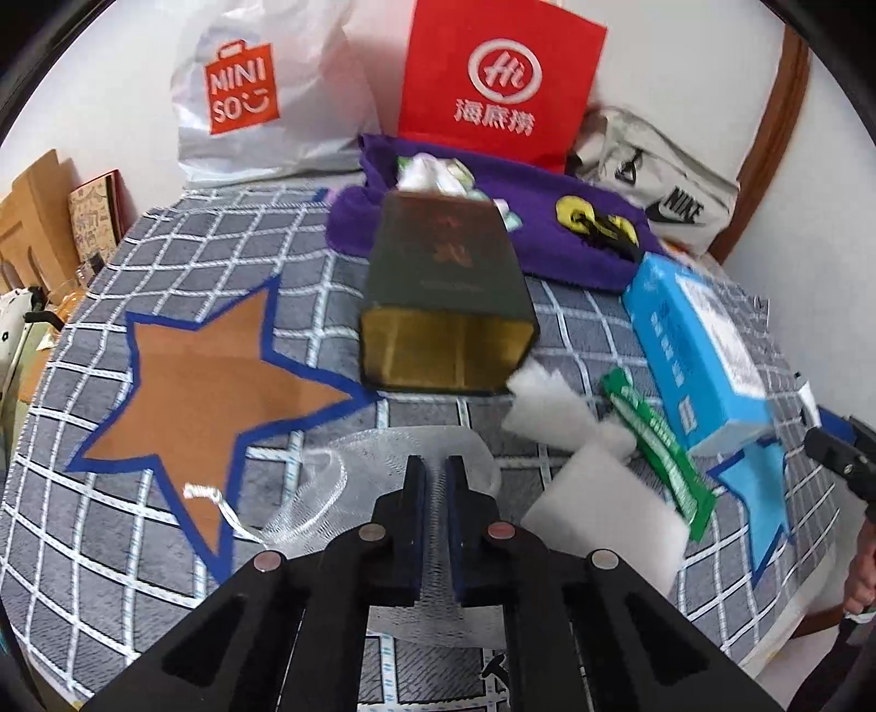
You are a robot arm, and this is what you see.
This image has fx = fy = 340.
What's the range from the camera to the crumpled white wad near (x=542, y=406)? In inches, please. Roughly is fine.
6 in.
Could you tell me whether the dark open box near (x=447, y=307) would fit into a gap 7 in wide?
Yes.
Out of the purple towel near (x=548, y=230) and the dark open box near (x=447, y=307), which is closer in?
The dark open box.
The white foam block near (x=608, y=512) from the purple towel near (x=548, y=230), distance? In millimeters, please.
286 mm.
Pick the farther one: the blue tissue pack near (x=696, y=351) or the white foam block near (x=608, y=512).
The blue tissue pack.
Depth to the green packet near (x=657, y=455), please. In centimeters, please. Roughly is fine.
17 cm.
